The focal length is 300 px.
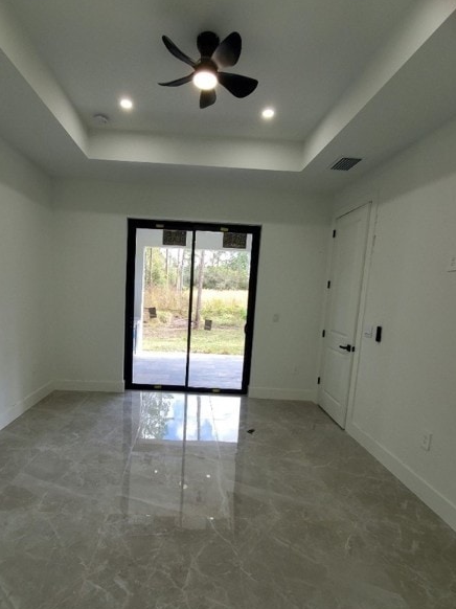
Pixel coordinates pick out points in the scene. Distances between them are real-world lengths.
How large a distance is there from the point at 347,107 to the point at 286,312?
2.34 meters

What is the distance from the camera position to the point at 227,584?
4.50 ft

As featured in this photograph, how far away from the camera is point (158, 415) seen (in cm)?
330

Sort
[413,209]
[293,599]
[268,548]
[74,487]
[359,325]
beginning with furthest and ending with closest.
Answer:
[359,325], [413,209], [74,487], [268,548], [293,599]

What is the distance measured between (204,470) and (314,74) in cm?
315

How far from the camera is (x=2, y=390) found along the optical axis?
2700 mm

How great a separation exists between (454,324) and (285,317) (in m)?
2.17

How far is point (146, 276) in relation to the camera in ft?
14.2

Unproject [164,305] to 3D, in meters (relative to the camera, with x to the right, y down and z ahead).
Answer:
(-0.97, 0.04, 4.39)

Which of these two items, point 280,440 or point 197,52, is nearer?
point 197,52

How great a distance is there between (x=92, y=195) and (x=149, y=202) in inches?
28.7

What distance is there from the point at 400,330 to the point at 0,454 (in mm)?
3540

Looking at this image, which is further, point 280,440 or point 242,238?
point 242,238

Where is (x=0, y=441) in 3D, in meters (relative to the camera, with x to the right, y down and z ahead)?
(-2.08, 1.25, 2.43)

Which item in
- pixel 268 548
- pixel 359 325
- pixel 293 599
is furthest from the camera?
pixel 359 325

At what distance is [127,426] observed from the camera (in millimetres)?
2946

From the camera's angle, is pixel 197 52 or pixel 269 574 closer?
pixel 269 574

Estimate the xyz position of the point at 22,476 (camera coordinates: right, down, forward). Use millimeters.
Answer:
(-1539, 1290, 1985)

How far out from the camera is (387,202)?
3093 mm

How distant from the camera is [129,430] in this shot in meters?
2.86

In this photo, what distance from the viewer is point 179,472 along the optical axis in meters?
2.24

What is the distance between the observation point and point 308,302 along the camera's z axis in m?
4.26

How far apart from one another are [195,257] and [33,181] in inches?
81.2
